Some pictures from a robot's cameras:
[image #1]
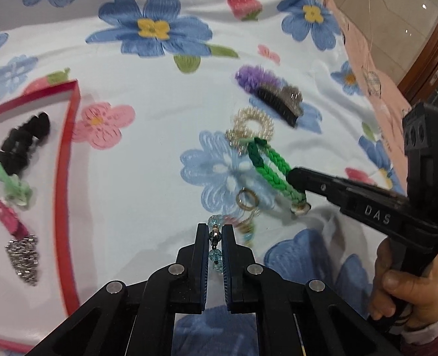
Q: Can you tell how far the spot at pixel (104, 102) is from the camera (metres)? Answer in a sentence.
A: I'd say 0.20 m.
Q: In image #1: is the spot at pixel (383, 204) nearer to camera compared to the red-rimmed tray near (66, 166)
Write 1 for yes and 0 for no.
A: 1
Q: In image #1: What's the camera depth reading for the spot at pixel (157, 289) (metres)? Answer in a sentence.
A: It's roughly 0.06 m from the lens.
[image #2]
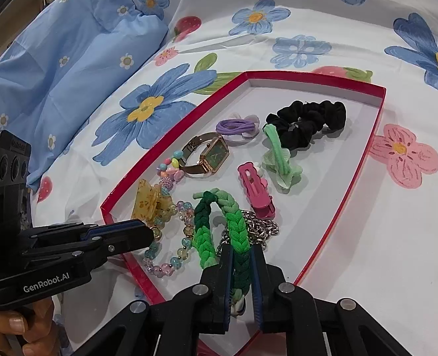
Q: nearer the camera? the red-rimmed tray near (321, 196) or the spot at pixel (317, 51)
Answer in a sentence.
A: That would be the red-rimmed tray near (321, 196).
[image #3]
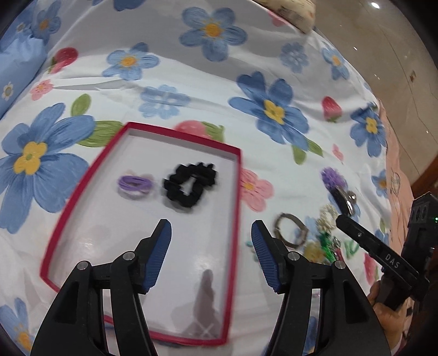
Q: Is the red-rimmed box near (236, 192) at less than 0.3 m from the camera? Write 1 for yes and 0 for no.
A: 1
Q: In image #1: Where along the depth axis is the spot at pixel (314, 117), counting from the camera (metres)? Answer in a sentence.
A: Its depth is about 0.33 m.
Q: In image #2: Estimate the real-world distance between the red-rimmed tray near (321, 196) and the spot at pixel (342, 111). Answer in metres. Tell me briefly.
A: approx 0.09 m
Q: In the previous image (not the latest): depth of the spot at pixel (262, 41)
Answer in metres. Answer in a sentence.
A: I'd say 0.32 m.
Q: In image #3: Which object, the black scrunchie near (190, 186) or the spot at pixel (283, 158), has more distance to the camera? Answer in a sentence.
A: My answer is the spot at pixel (283, 158).
